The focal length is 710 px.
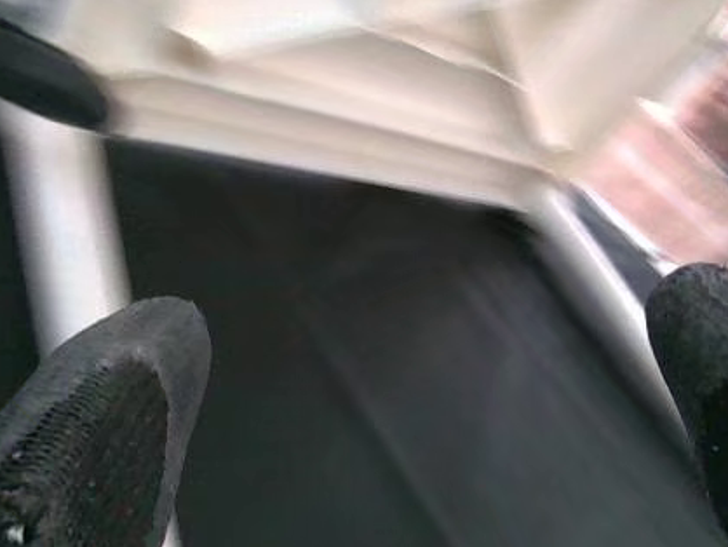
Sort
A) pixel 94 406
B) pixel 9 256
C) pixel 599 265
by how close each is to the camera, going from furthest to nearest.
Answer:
pixel 599 265, pixel 9 256, pixel 94 406

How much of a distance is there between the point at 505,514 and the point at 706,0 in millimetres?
452

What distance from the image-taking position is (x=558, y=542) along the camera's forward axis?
19.53 inches

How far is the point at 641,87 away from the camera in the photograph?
2.260 ft

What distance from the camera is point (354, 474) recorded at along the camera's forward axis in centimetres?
43.1

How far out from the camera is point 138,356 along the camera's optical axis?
7.8 centimetres

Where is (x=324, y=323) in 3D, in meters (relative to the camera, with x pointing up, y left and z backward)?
(-0.035, 0.028, -0.517)

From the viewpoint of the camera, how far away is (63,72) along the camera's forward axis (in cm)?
31.6

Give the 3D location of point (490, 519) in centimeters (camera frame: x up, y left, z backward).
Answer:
(-16.1, -8.3, -47.4)

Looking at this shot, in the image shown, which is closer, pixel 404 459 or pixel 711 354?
pixel 711 354

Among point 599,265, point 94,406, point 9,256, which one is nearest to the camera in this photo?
point 94,406

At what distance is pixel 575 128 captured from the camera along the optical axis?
2.396 ft

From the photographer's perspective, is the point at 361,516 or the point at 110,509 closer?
the point at 110,509

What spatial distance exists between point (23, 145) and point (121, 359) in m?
0.422

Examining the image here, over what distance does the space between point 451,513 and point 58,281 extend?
0.276 m

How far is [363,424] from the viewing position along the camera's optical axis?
0.464 metres

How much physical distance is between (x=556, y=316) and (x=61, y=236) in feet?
1.610

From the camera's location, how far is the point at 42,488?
63 mm

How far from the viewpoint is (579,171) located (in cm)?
79.0

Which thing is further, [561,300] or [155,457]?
[561,300]

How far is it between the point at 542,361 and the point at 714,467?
0.587 meters

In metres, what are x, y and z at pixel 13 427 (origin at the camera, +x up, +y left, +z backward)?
(-0.014, 0.033, -0.067)

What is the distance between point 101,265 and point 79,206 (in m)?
0.048
